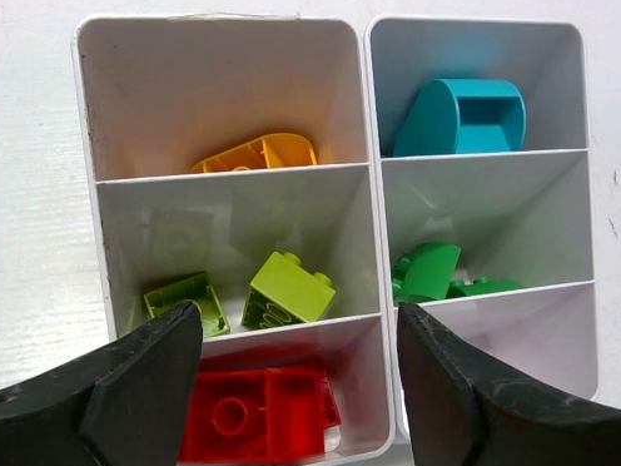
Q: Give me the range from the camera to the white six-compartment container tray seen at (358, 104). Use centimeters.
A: About 18.2 cm from the camera.
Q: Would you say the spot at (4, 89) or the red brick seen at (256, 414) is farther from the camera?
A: It would be the spot at (4, 89).
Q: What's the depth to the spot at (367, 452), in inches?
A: I'd say 7.0 in.
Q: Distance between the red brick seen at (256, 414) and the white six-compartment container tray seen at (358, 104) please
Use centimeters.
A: About 12.6 cm.
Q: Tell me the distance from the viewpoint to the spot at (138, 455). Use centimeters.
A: Approximately 9.5 cm.
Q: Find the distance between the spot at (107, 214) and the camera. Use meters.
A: About 0.163 m.
